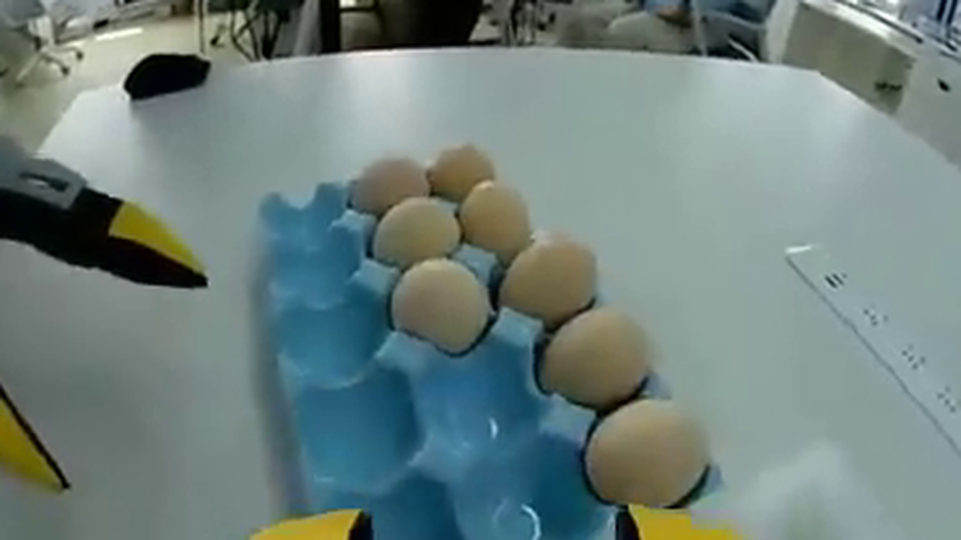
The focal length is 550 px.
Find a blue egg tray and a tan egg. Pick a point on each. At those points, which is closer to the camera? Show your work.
Blue egg tray: at (450, 447), depth ~ 17.9 cm
Tan egg: at (549, 284), depth ~ 23.6 cm
Comparison: 17.9 < 23.6
Answer: blue egg tray
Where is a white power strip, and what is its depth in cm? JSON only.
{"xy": [842, 289], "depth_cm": 33.7}
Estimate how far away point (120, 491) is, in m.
0.173
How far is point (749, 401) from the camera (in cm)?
25.2
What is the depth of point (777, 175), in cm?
47.0
